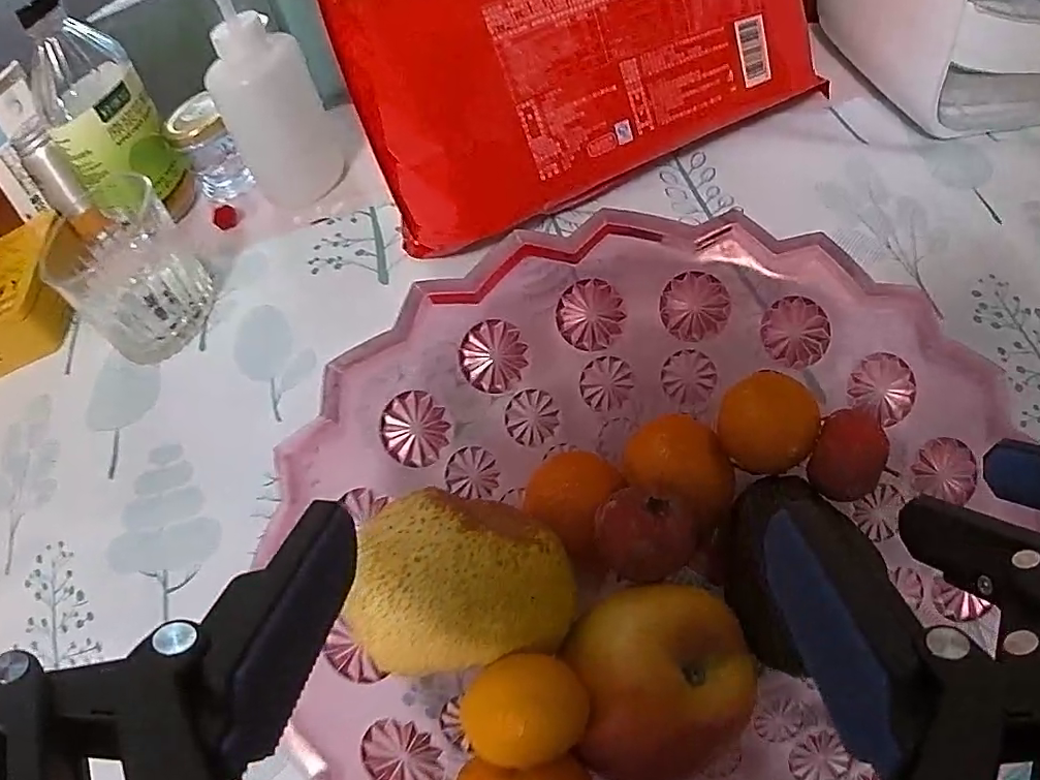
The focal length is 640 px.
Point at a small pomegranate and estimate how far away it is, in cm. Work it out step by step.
Pixel: (647, 532)
Opposite edges: (631, 582), (659, 494)
Span in the image = sqrt((659 - 631)^2 + (582 - 494)^2) = 92 px
Actual span ≈ 3.0 cm
Distance = focal length * actual span / span in the image = 640 * 3.0 / 92 = 20.9 cm
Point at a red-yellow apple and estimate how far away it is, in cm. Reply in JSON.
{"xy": [661, 678], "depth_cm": 16.6}
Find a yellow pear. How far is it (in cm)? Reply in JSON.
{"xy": [453, 574], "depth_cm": 16.4}
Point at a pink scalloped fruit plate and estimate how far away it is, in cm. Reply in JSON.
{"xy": [882, 337], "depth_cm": 22.9}
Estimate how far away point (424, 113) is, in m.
0.280
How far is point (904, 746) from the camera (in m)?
0.058
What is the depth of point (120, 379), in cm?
32.6
